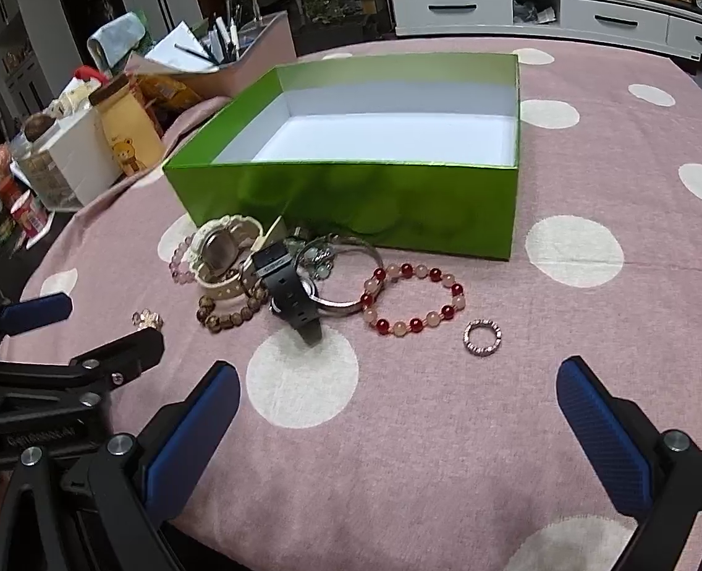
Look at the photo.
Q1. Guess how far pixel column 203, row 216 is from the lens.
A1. 31.6cm

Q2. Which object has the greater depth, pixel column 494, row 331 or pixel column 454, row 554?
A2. pixel column 494, row 331

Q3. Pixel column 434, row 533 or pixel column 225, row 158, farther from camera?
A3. pixel column 225, row 158

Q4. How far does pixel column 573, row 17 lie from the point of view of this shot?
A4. 123.2cm

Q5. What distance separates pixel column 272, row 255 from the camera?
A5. 20.0cm

